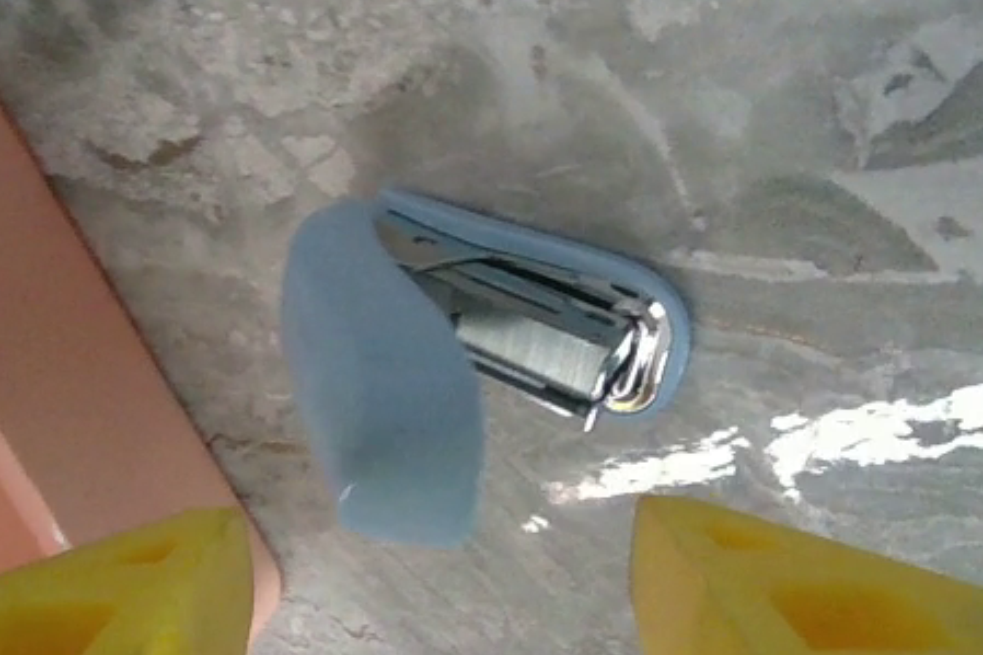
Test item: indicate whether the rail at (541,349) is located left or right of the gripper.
Should be right.
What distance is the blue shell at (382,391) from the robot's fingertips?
About 19 mm.
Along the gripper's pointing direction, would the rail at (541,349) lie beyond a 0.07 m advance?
no
